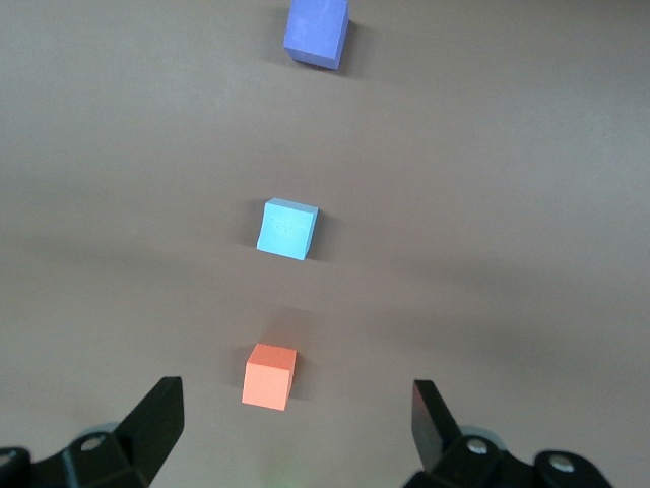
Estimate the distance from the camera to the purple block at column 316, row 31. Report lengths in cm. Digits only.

42.8

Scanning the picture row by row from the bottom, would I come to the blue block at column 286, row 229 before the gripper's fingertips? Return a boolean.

false

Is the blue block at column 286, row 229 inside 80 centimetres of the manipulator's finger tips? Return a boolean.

true

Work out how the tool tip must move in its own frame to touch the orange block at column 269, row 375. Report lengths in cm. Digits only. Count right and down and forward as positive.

-6.5, +15.9, +35.4

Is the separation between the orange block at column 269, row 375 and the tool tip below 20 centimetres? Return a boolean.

false

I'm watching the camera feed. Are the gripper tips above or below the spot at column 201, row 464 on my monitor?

above

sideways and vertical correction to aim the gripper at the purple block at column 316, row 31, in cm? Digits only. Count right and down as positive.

+0.1, -26.2

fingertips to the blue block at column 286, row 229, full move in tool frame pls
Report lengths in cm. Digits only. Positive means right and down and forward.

-3.6, -4.2, +32.7

